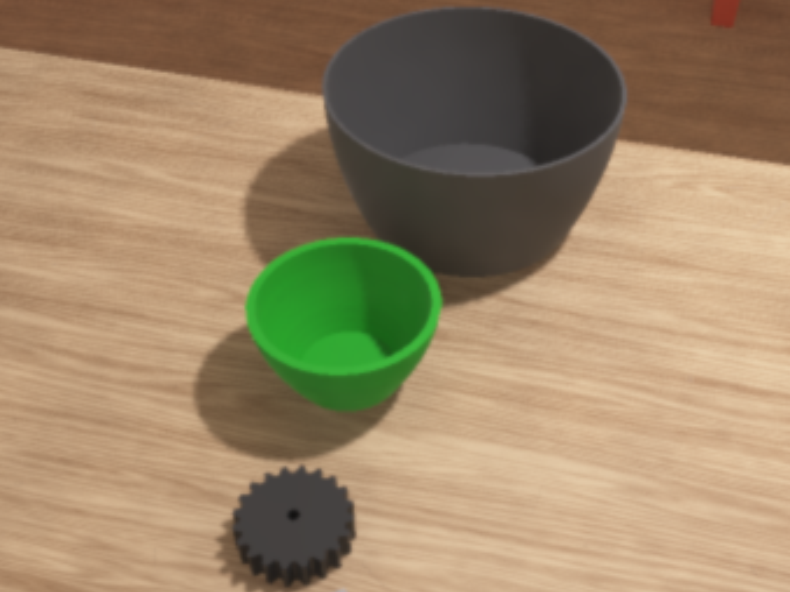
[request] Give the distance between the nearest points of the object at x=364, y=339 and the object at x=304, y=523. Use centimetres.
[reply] 3.4
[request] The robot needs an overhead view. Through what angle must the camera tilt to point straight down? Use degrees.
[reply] 46
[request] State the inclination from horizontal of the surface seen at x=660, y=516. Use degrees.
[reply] 0
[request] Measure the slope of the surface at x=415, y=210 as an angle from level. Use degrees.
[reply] 80
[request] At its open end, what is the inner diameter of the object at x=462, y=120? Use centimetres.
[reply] 15.9
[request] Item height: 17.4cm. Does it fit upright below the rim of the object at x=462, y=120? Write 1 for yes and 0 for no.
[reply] 0
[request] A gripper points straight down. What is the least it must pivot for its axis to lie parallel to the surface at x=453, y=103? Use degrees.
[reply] 18
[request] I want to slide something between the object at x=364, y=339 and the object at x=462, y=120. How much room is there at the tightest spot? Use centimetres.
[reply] 2.2
